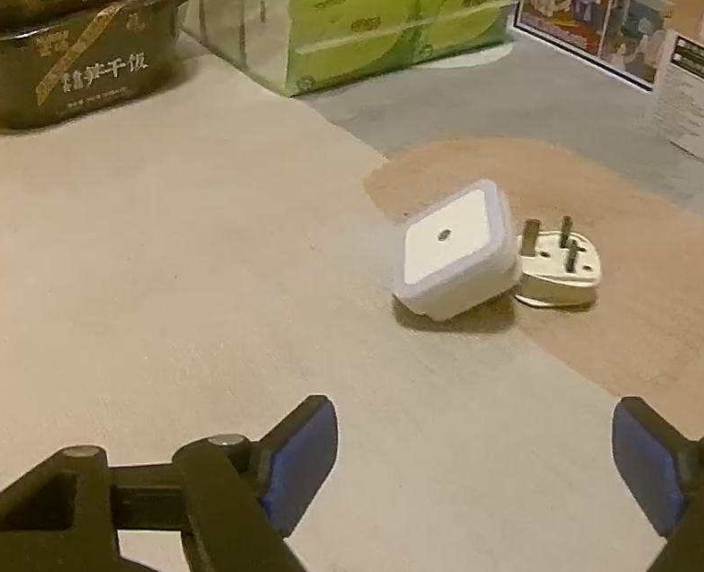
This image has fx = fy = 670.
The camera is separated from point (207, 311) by 337 millimeters.
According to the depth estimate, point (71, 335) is 321 millimeters from the camera.
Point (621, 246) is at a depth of 389 millimeters.
